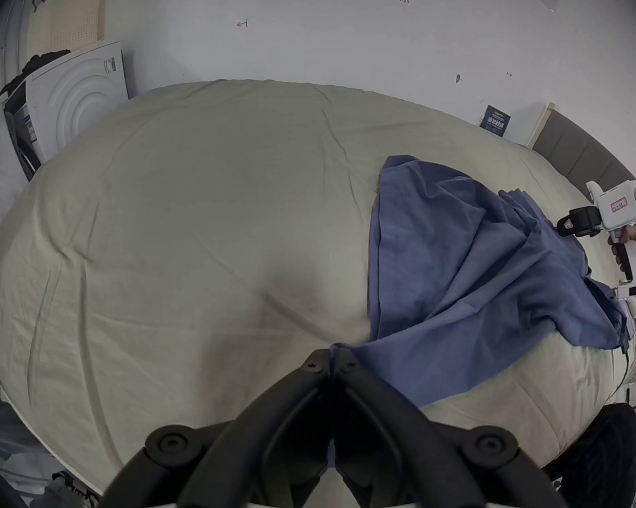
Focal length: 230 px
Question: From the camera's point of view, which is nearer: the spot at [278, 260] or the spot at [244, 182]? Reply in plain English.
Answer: The spot at [278, 260], by the look of it.

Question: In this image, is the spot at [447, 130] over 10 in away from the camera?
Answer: yes

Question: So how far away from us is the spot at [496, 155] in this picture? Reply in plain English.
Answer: I'd estimate 19.6 in.

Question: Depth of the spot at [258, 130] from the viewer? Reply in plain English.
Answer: Close to 14.2 in.

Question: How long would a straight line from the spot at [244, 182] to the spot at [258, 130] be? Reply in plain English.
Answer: It comes to 6.5 in.

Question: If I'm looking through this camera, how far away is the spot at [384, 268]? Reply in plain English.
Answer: Maybe 7.8 in.

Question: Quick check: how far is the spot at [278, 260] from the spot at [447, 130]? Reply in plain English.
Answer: About 25.3 in, straight-line.

